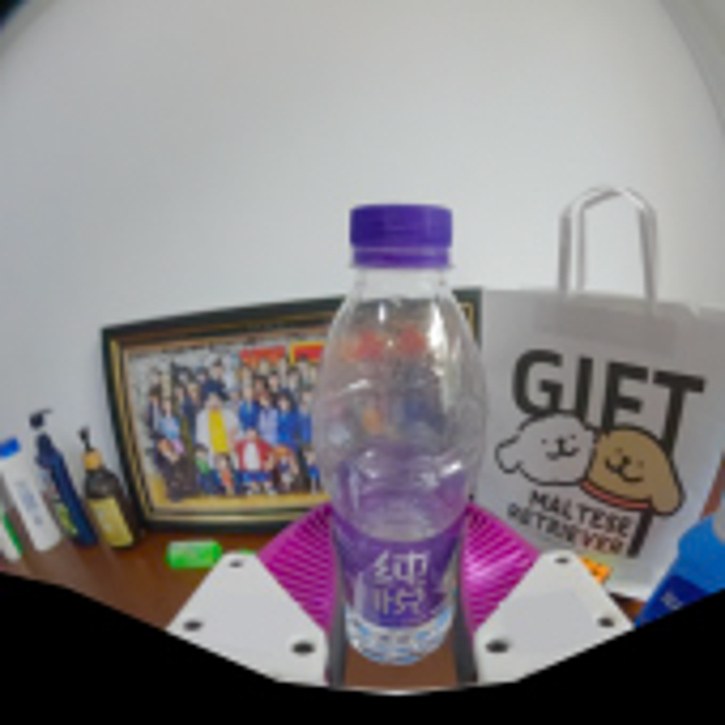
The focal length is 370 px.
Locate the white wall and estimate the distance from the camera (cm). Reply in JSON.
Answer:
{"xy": [390, 53], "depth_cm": 48.3}

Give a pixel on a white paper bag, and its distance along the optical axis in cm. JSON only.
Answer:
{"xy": [611, 437], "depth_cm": 30.0}

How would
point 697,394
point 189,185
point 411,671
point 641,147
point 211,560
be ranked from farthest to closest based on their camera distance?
1. point 641,147
2. point 189,185
3. point 211,560
4. point 411,671
5. point 697,394

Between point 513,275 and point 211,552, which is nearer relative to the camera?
point 211,552

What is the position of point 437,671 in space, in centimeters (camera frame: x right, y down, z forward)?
(6.5, 31.4, 26.9)

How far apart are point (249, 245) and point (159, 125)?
11.88 inches

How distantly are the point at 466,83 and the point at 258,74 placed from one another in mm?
368

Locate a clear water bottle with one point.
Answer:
(398, 437)

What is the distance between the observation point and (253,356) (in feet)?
1.721

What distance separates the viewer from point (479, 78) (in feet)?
1.651

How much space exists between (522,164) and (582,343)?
1.335ft

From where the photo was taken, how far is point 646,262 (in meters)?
0.244

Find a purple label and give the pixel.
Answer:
[398, 573]

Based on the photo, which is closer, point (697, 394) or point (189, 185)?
point (697, 394)

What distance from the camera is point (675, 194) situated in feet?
1.874

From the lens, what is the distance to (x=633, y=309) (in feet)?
0.863

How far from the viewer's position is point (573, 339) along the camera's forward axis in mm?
321

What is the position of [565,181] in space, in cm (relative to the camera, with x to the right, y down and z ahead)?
(36.6, -33.7, 55.4)

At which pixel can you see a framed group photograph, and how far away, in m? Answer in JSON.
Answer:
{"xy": [219, 411], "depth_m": 0.523}

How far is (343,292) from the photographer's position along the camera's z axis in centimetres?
56.0

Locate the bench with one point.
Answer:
(113, 565)

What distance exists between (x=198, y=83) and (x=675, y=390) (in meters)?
0.803

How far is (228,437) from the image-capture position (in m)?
0.524
